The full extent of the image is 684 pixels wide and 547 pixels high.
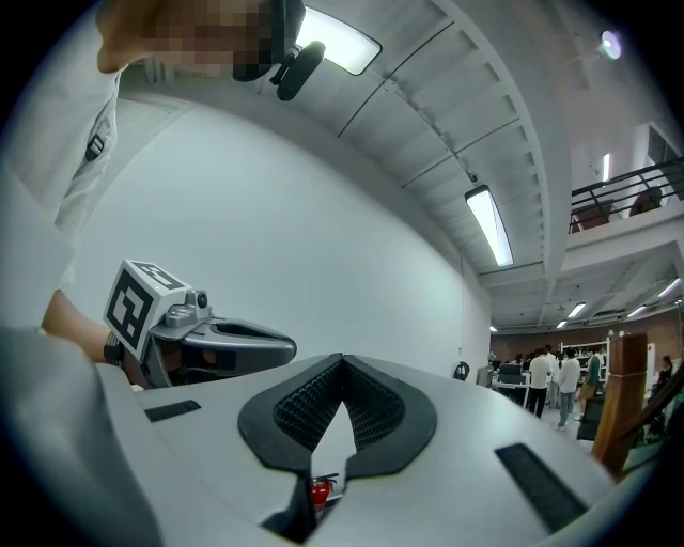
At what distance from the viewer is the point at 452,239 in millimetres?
1828

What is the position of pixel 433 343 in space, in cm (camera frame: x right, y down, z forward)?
(75.8, 57.2, 119.8)

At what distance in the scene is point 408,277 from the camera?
3.717 ft

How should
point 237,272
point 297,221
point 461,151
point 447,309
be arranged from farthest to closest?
1. point 447,309
2. point 461,151
3. point 297,221
4. point 237,272

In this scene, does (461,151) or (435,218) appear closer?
(461,151)

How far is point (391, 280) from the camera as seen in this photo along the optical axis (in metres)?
1.021

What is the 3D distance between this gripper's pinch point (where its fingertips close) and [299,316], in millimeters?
597

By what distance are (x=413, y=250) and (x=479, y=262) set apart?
5.914 ft

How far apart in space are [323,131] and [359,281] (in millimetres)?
1125

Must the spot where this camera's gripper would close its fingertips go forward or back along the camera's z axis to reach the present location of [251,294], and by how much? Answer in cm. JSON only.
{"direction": "forward", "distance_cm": 46.7}

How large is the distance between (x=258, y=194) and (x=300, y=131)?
24.69 inches

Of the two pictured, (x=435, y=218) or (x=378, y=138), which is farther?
(x=435, y=218)

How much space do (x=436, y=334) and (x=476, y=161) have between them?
1482 mm

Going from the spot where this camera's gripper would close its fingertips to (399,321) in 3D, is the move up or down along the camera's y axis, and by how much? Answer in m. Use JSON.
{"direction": "down", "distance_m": 0.243}

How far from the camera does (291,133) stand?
2.623 feet

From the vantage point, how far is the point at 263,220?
64.3 cm

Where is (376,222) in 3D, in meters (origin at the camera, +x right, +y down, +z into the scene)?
(0.224, -0.358, 1.043)

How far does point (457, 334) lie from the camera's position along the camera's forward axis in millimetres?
1518

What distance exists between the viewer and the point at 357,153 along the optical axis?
1.099 m

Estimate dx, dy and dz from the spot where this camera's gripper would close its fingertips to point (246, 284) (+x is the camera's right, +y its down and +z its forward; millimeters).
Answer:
(-369, -18, 462)

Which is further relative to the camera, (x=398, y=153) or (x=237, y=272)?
(x=398, y=153)

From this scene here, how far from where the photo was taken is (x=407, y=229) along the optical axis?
49.06 inches

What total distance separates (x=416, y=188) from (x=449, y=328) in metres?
1.408

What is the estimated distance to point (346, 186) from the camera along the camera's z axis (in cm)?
95.8

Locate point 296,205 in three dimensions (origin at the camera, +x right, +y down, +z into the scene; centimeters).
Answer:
(-23.2, -34.7, 74.2)

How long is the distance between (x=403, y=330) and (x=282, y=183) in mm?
1132

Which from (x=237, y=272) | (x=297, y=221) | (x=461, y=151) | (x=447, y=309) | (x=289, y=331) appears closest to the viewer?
(x=237, y=272)
